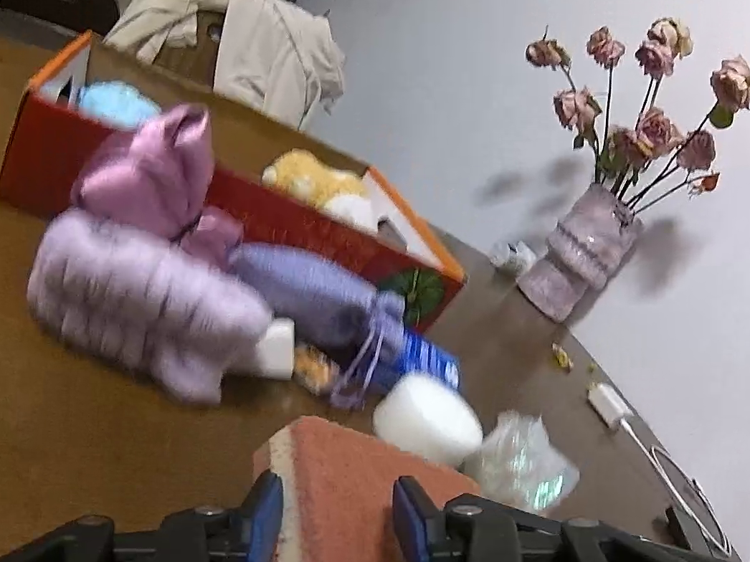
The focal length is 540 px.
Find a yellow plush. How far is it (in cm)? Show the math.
Position in the image: (315, 173)
Edges: (272, 162), (375, 210)
Span in the image = √((375 − 272)² + (210 − 162)²) = 114 px
Real span ≈ 10.9 cm
Depth = focal length × real span ÷ span in the image = 540 × 10.9 ÷ 114 = 51.6 cm
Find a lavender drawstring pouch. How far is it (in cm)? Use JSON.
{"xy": [315, 294], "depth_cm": 27.7}
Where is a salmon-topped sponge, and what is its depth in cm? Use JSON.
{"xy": [343, 522], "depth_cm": 14.8}
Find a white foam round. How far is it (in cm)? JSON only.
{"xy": [426, 425], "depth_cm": 28.8}
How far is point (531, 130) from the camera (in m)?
1.11
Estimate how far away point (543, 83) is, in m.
1.10
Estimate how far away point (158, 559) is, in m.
0.08
